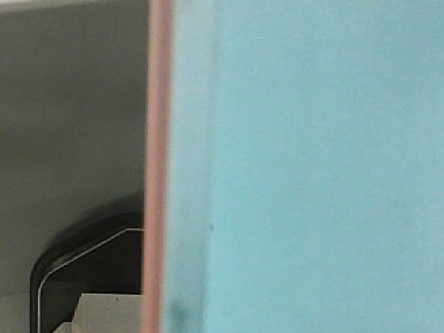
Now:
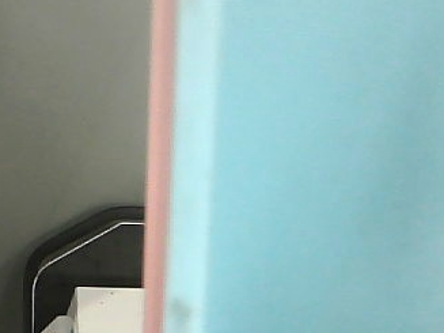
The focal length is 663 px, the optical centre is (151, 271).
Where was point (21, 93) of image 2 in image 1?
[25, 100]
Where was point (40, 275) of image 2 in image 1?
[45, 280]
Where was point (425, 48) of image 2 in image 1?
[414, 53]
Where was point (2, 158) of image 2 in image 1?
[6, 165]
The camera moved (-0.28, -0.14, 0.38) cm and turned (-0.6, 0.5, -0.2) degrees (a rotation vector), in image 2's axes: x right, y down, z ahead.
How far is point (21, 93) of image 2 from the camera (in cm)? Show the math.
In image 1: (25, 100)
Lens distortion: small
Without the rotation = (25, 100) rotated by (0.6, -0.5, 0.2) degrees = (19, 92)
Shift in x = 19 - 21 = -2 px, too small to triangulate
Depth ≈ 96.5 cm
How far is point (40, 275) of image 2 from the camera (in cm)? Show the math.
In image 1: (45, 280)
Lens distortion: small
Without the rotation = (45, 280) rotated by (0.6, -0.5, 0.2) degrees = (39, 273)
Shift in y = 273 - 275 = -2 px, too small to triangulate
Depth ≈ 106.7 cm
